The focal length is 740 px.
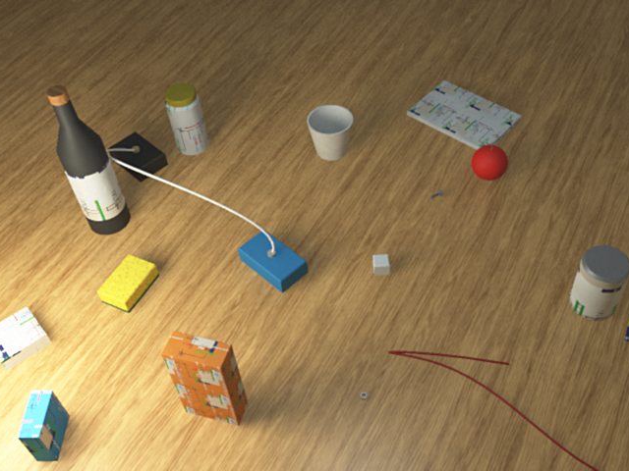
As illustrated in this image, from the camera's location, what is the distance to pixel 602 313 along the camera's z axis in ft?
3.793

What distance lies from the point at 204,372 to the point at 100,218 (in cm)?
46.5

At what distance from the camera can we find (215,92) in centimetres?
162.9

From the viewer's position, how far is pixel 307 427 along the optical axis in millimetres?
1093

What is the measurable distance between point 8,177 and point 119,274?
0.401 meters

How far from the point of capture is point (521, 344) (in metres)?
1.158

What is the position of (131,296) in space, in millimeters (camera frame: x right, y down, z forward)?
(-304, 102, 1241)

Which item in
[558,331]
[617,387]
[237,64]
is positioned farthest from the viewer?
[237,64]

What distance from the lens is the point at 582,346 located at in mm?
1147

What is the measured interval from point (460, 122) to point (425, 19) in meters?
0.393

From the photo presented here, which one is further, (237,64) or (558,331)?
(237,64)

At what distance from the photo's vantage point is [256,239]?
4.252 feet

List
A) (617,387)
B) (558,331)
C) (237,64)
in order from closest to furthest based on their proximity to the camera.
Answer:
1. (617,387)
2. (558,331)
3. (237,64)

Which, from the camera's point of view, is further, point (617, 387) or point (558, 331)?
point (558, 331)

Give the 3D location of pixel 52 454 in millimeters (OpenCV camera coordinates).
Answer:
(-373, 313, 1071)

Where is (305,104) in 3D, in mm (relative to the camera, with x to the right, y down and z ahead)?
(-20, -280, 1583)

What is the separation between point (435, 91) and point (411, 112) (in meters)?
0.086

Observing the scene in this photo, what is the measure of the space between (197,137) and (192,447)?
631 millimetres

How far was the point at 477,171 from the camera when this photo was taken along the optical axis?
1.373m

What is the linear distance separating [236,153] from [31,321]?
1.670 ft

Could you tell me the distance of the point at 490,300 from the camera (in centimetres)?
121.7

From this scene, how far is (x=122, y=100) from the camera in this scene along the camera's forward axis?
163.2cm
